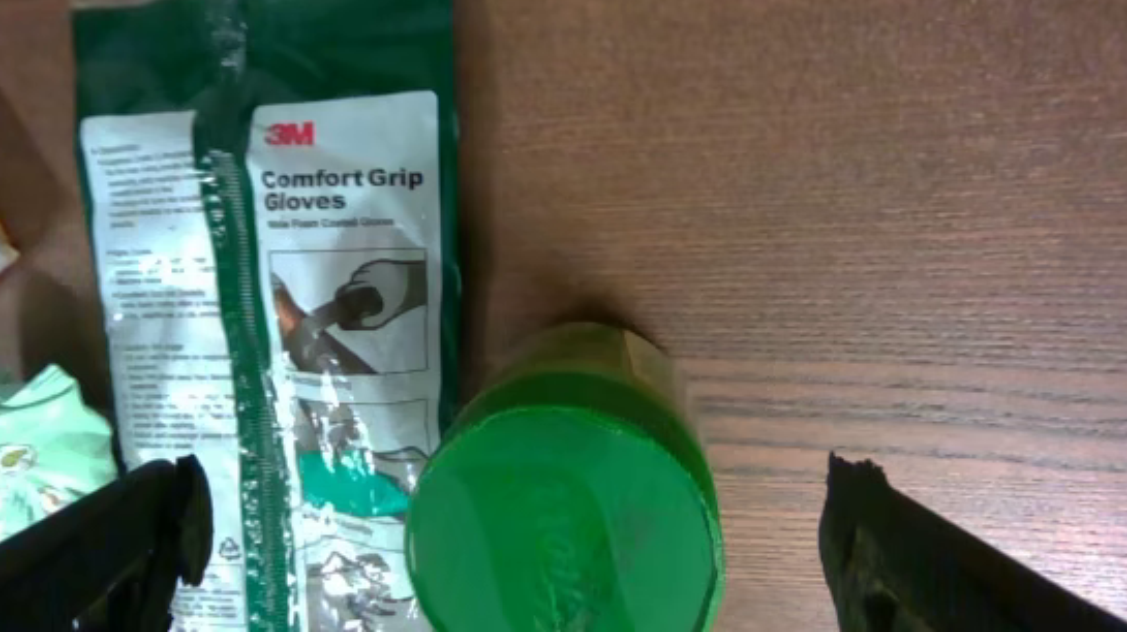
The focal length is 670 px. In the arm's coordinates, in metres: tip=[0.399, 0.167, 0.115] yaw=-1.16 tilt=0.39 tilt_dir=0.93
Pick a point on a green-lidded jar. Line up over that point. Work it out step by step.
Green-lidded jar: pixel (565, 531)
Going straight down, the gripper lands at: (536, 415)
Error right in the image ≈ 0.006 m
Error up in the image ≈ -0.023 m
Image right, in the arm's axes = (cos(yaw), sin(yaw)) = (cos(-1.16), sin(-1.16)) = (0.399, -0.917)
Image up, in the arm's axes = (-sin(yaw), cos(yaw)) = (0.917, 0.399)
Move = error right × image right + error up × image up = 0.006 × (0.399, -0.917) + (-0.023) × (0.917, 0.399) = (-0.019, -0.015) m
Goal = tip + move = (0.399, 0.167) + (-0.019, -0.015) = (0.380, 0.152) m
Distance to move = √((-0.019)² + (-0.015)²) = 0.024 m
Lined up before moving (within 0.02 m)? 0.024 ≥ 0.02, so no
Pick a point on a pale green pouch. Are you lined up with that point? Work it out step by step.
Pale green pouch: pixel (9, 447)
Going straight down, the gripper lands at: (536, 415)
Error right in the image ≈ -0.171 m
Error up in the image ≈ -0.036 m
Image right, in the arm's axes = (cos(yaw), sin(yaw)) = (cos(-1.16), sin(-1.16)) = (0.399, -0.917)
Image up, in the arm's axes = (-sin(yaw), cos(yaw)) = (0.917, 0.399)
Move = error right × image right + error up × image up = -0.171 × (0.399, -0.917) + (-0.036) × (0.917, 0.399) = (-0.101, 0.142) m
Goal = tip + move = (0.399, 0.167) + (-0.101, 0.142) = (0.298, 0.309) m
Distance to move = √((-0.101)² + 0.142²) = 0.174 m
Lined up (within 0.02 m)? 0.174 ≥ 0.02, so no
